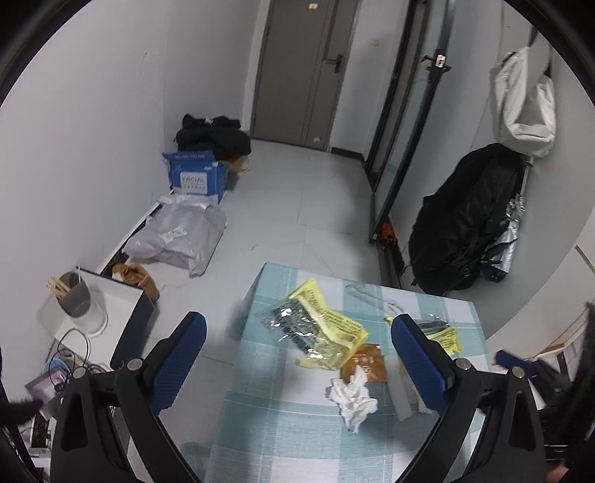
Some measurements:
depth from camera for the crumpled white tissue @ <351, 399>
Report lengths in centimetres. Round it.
Around 21 cm.
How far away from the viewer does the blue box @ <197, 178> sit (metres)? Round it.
Approximately 1.07 m.
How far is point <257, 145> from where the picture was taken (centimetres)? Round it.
Maybe 205 cm.
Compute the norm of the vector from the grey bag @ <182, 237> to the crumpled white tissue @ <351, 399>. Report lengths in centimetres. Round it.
Somewhere around 78 cm.
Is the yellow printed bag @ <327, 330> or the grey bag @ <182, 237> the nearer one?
Going with the yellow printed bag.
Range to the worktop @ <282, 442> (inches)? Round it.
Depth: 7 in.
